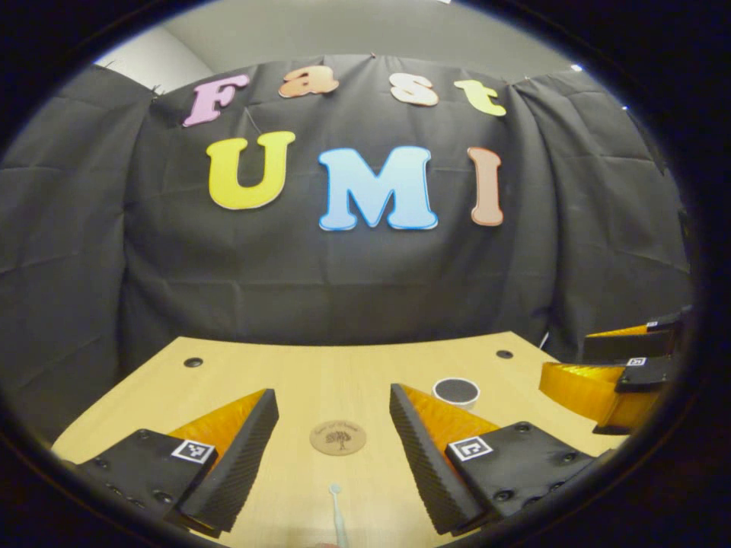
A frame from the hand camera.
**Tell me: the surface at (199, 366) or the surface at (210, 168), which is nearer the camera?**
the surface at (199, 366)

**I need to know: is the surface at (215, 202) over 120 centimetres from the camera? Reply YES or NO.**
NO

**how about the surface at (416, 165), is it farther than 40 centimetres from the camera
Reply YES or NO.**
YES

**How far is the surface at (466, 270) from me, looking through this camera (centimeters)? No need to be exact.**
83 centimetres

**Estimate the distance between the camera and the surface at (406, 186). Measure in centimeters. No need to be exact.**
78 centimetres

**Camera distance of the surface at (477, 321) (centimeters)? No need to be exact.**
86 centimetres

